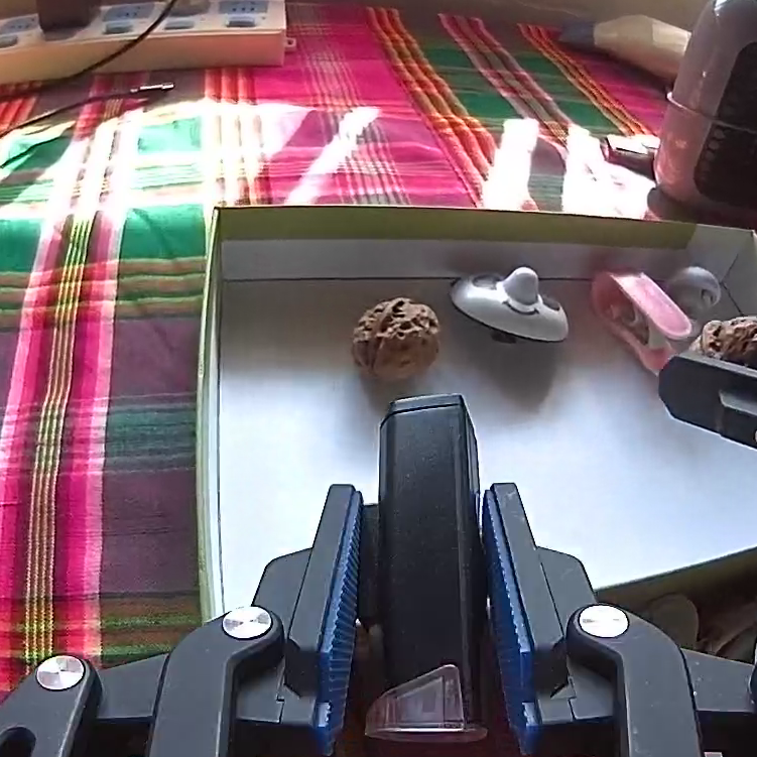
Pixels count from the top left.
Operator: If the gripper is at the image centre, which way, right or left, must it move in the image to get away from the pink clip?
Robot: Left.
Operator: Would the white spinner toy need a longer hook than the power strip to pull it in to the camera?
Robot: No.
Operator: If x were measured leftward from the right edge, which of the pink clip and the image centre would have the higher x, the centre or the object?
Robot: The centre.
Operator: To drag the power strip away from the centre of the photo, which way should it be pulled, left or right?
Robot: Left.
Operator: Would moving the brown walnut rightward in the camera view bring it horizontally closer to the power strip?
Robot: No.
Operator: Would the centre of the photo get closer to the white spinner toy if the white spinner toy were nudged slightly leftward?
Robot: Yes.
